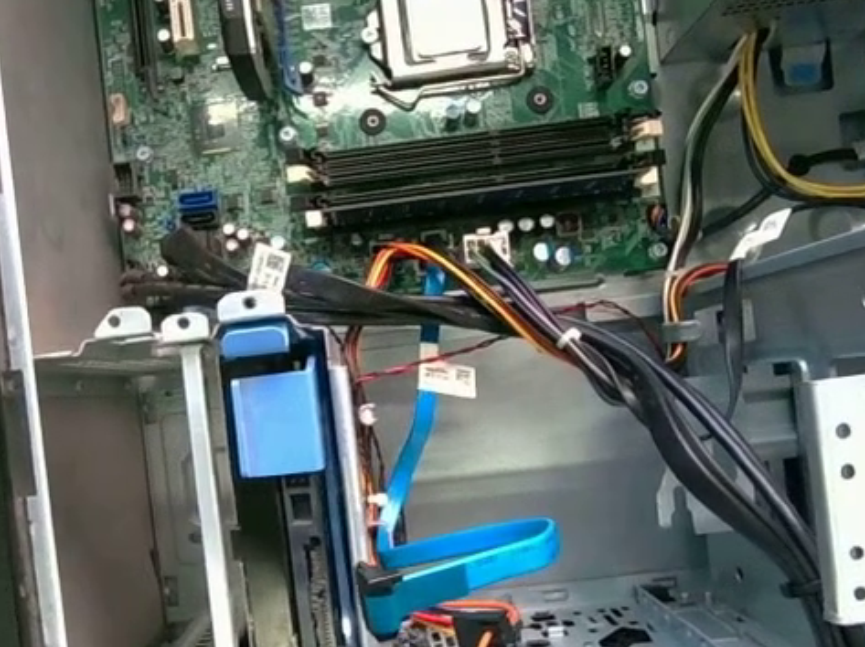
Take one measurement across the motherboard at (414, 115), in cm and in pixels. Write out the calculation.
Actual size ≈ 24.1 cm
Opposite edges: (106, 115), (655, 115)
Apparent size = 655 − 106 = 549 px
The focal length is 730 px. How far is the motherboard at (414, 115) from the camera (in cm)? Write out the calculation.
Distance = focal length × actual size ÷ apparent size = 730 × 24.1 ÷ 549 = 32.0 cm
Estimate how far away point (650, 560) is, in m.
0.336
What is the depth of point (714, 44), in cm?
31.0
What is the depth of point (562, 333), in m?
0.264
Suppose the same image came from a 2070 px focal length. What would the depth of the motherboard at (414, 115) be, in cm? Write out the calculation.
Distance = focal length × actual size ÷ apparent size = 2070 × 24.1 ÷ 549 = 90.9 cm
